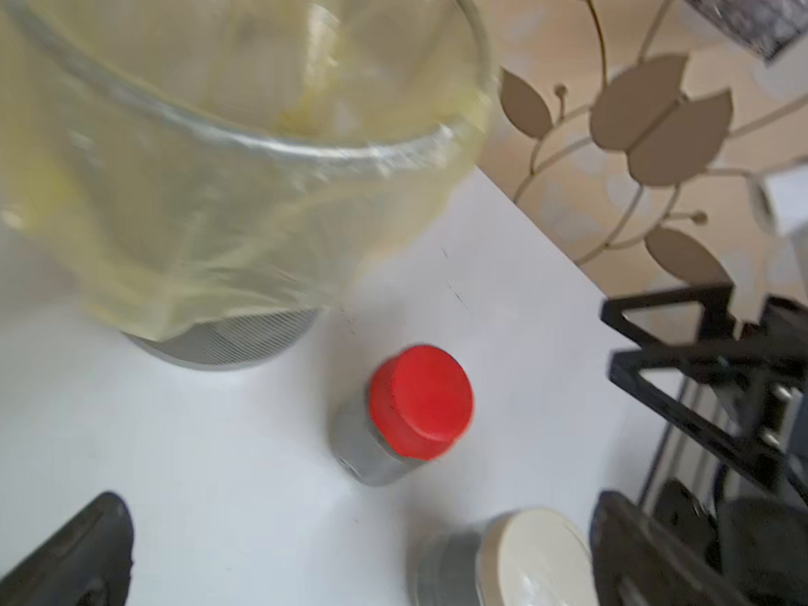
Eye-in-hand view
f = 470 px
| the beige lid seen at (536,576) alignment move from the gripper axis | 10.4 cm right / 19.8 cm down |
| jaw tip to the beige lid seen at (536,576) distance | 24.6 cm |
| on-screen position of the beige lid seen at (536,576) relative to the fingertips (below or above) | below |
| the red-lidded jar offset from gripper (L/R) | 2.6 cm right |
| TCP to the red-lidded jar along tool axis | 16.0 cm |
